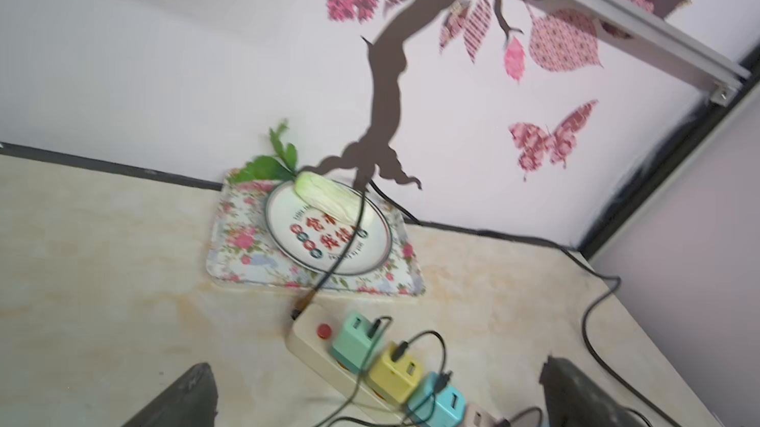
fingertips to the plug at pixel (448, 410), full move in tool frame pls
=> Right by 6.5cm, down by 20.9cm, forward by 12.6cm.
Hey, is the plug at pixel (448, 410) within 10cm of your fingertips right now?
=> No.
